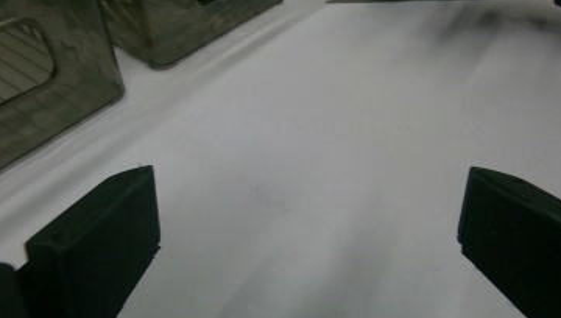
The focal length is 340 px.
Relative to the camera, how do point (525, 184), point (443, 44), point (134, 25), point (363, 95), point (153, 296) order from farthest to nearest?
point (443, 44)
point (363, 95)
point (134, 25)
point (153, 296)
point (525, 184)

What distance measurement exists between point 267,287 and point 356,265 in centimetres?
4.0

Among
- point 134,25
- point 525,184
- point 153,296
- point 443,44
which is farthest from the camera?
point 443,44

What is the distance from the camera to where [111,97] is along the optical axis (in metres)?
0.191

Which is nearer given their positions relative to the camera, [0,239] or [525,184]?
[525,184]

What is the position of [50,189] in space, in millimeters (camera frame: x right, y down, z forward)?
(-108, 14, 157)

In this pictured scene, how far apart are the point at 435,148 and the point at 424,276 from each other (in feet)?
0.272

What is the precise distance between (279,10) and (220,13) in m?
0.072

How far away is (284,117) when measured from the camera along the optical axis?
0.671 feet

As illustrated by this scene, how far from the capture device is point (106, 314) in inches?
2.67

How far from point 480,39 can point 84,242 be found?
33.7cm

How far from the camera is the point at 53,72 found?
15.6cm

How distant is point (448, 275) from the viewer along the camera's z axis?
15.0 centimetres

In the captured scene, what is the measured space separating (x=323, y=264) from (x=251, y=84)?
12.6 cm

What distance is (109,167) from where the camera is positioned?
0.552 feet

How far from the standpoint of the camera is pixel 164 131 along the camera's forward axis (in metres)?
0.187

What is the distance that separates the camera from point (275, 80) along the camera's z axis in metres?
0.227

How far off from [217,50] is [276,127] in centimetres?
8.5

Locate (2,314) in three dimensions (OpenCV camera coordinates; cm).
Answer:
(-4.0, 2.2, 4.8)

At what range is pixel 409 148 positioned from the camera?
0.198 metres

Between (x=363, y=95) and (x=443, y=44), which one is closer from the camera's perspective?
(x=363, y=95)

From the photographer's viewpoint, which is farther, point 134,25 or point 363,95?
point 363,95

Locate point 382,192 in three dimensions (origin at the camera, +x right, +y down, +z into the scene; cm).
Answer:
(5.3, 1.7, 17.6)
